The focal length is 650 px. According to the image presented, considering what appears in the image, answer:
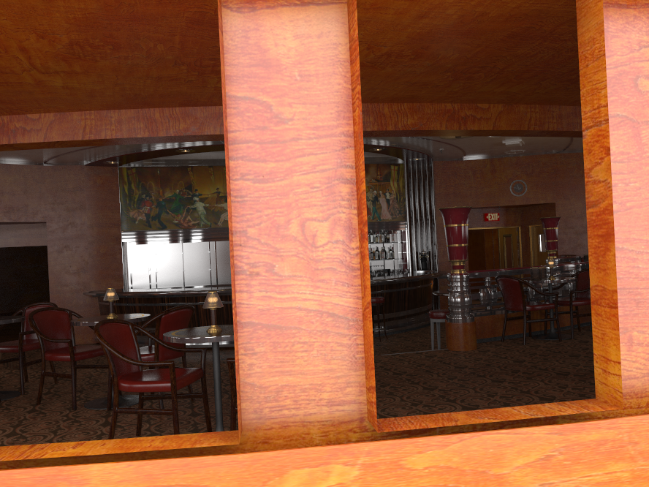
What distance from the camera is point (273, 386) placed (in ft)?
7.01

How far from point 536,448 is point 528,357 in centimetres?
483

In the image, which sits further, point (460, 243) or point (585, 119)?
point (460, 243)

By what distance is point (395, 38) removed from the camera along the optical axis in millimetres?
3292

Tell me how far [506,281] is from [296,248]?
5.87m

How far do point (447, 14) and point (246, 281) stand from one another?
1.67m

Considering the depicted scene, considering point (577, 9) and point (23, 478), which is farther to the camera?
point (577, 9)

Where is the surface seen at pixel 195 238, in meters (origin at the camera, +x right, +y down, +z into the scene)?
(-2.73, -0.11, 13.77)

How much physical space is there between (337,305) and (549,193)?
13446mm

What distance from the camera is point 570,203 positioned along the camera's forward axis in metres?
14.5

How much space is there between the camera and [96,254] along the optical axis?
43.0 ft

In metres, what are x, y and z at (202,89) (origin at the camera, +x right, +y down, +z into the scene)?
(-0.77, -0.97, 4.13)

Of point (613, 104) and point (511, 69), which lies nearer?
point (613, 104)

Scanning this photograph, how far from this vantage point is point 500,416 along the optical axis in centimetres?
212

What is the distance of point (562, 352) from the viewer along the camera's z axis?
22.3ft

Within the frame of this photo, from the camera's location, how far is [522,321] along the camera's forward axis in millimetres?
8093

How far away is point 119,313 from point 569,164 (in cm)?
1015

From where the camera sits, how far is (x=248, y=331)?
84.0 inches

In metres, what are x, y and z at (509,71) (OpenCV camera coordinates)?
(1.15, -1.07, 4.01)

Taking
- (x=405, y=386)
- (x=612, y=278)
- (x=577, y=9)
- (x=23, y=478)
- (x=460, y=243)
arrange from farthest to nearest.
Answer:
(x=460, y=243)
(x=405, y=386)
(x=577, y=9)
(x=612, y=278)
(x=23, y=478)

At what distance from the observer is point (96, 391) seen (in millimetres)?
6032

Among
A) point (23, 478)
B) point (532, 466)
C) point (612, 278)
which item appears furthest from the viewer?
point (612, 278)

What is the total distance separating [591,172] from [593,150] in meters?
0.07
